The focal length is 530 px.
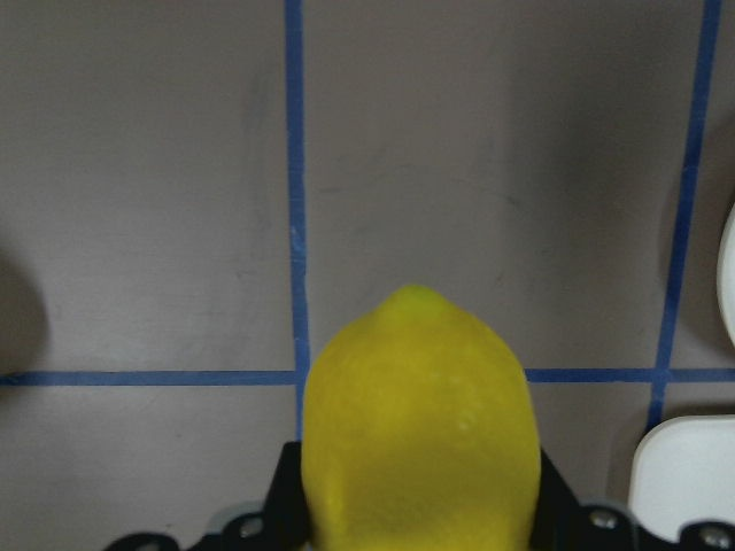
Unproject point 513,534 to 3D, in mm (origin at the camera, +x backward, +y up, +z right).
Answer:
(-125, -61, 34)

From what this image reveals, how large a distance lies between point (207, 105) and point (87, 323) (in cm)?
15.3

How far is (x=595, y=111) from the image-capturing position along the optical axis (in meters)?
0.313

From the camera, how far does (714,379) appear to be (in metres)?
0.359

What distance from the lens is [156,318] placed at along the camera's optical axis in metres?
0.331

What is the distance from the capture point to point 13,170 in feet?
1.003

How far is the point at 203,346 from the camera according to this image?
337 millimetres

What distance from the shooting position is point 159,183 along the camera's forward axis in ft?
1.022

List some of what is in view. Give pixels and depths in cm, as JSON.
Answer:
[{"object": "lemon", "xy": [418, 436], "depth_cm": 12.5}]

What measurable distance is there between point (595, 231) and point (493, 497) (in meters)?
0.247

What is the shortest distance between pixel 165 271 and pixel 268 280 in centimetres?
6.2

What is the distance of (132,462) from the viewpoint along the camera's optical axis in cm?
35.4

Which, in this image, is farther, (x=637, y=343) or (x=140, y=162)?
(x=637, y=343)

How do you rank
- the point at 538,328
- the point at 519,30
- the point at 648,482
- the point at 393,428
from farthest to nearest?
the point at 648,482, the point at 538,328, the point at 519,30, the point at 393,428

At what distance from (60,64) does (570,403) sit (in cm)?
37.2

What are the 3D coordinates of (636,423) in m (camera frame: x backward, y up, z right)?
(-0.365, -0.101, 0.183)

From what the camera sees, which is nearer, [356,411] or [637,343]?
[356,411]

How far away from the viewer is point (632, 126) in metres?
0.316
